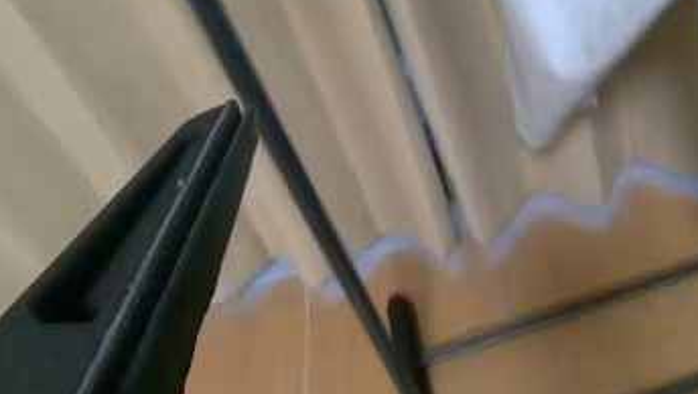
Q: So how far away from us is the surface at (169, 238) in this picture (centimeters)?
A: 12.3 centimeters.
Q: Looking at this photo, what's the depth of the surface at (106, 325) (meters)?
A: 0.107 meters.
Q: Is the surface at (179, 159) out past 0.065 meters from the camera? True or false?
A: True.
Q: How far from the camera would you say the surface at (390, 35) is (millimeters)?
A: 779 millimeters.
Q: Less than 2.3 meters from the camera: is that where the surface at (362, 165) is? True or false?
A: True.
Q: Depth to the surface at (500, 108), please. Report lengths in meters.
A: 0.887 meters.
